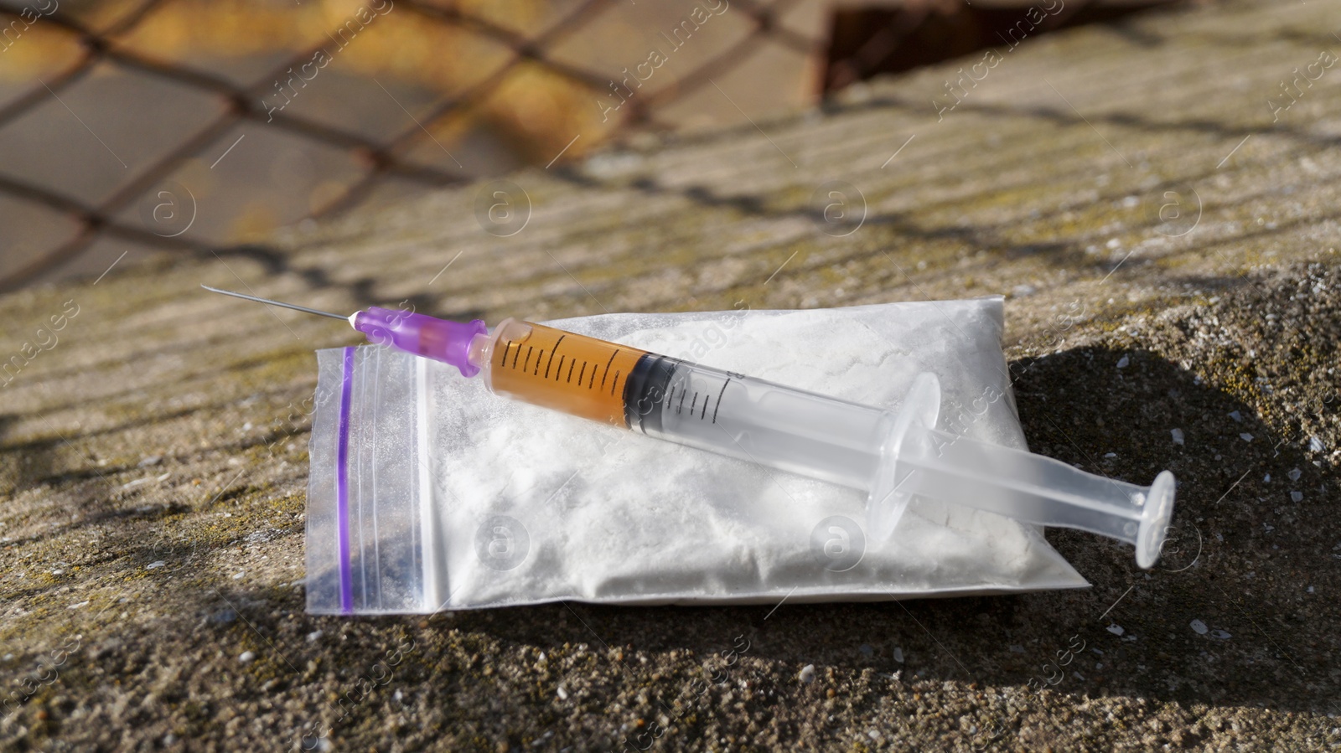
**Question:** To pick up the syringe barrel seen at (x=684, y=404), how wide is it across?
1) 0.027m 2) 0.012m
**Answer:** 2

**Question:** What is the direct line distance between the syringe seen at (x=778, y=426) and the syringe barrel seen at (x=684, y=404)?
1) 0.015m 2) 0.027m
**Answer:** 1

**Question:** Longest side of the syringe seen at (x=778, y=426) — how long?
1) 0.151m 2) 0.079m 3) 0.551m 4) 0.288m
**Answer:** 1

